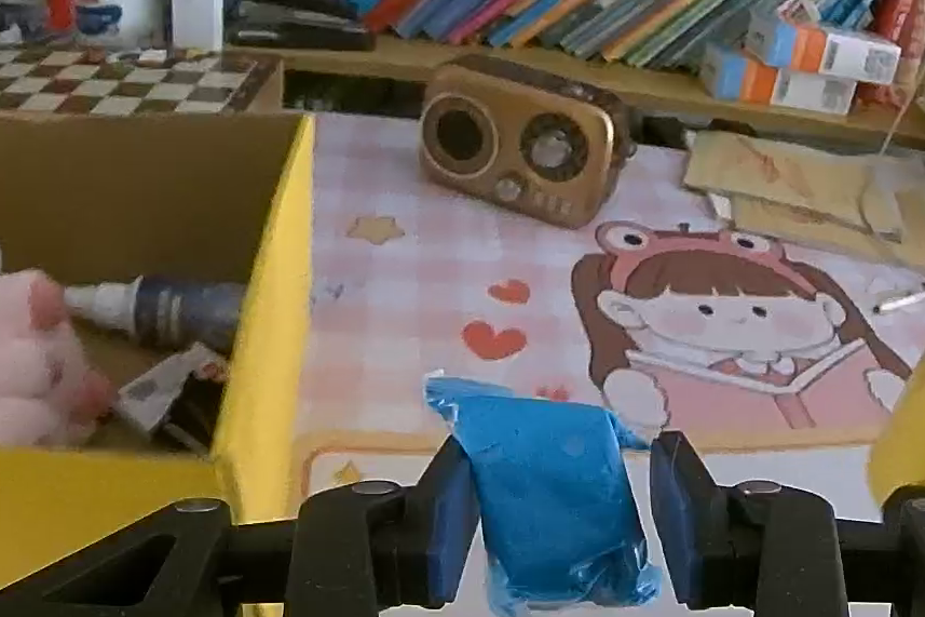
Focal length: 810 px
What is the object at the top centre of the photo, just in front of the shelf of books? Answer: It is a brown retro-style radio.
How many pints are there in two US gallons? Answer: 16 pints
I want the one farther from the camera, the checkerboard at <120, 80> or the pink cartoon desk mat at <438, 291>. Answer: The checkerboard.
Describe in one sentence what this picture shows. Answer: A black gripper is around a blue wrapped packet above a cartoon-printed desk, with a yellow box, a retro-style radio and a row of books nearby.
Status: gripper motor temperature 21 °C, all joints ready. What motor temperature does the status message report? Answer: 21 °C
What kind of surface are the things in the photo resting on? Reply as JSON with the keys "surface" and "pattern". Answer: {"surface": "desk mat", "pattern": "pink and white checks with cartoon drawings"}
closest to cam between the dark bottle at <179, 312> and the brown retro radio at <525, 156>? Answer: The dark bottle.
